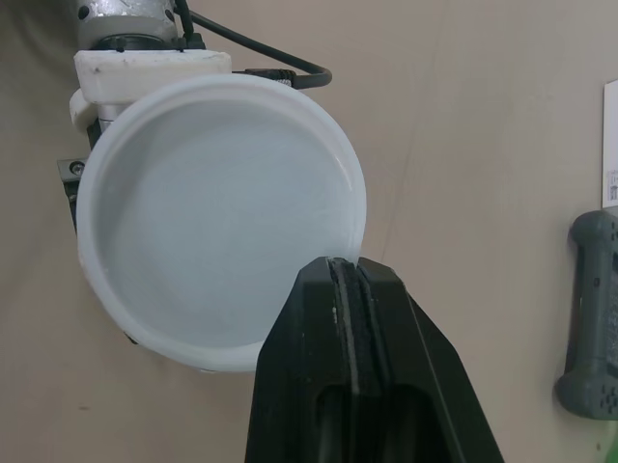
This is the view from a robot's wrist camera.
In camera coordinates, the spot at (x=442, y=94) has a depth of 350 millimeters.
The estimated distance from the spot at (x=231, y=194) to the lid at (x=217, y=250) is 15 millimeters.
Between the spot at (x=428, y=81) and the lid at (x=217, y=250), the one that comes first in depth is the lid at (x=217, y=250).
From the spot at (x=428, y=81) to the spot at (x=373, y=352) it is 337 millimeters.
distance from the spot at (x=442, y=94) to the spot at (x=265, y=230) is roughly 310 millimeters
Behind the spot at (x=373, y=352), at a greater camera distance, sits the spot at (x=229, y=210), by 38 millimeters.
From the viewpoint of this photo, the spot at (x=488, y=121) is 375 millimeters away.
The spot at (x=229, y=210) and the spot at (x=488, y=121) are 356 millimeters apart.
